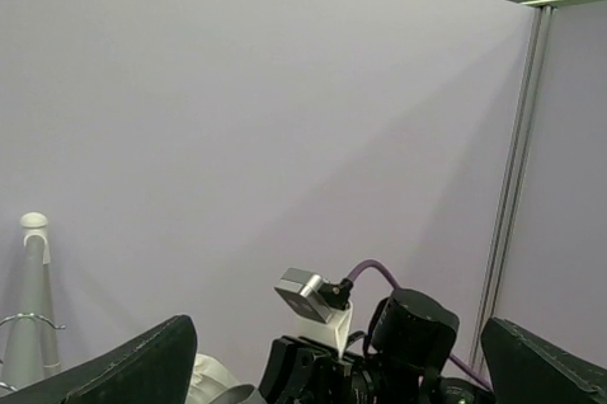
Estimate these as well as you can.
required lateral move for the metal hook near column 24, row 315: Left
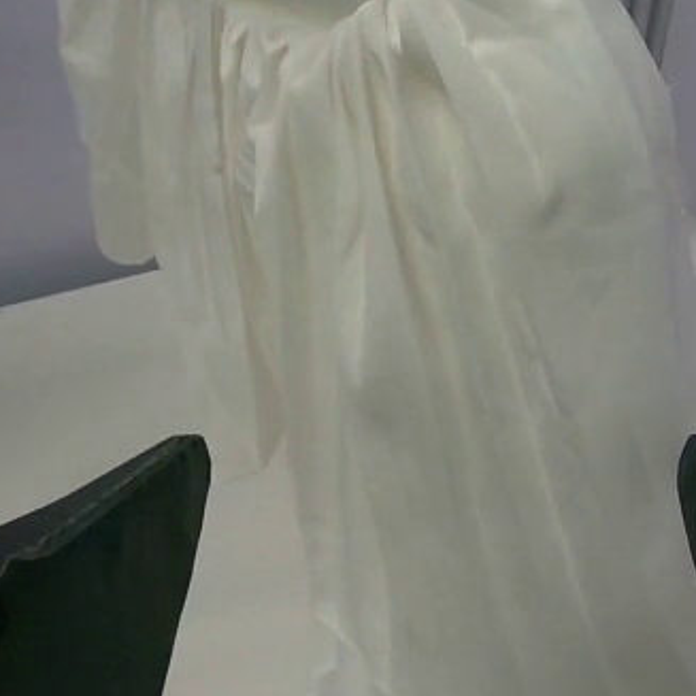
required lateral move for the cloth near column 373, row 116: Left
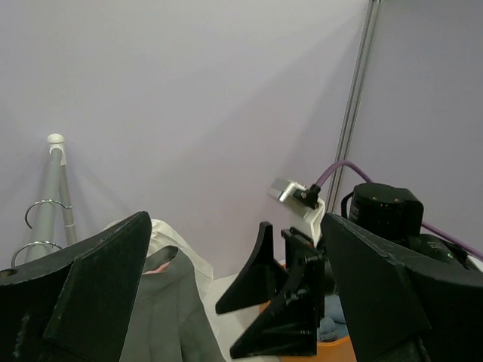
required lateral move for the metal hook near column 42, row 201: Left
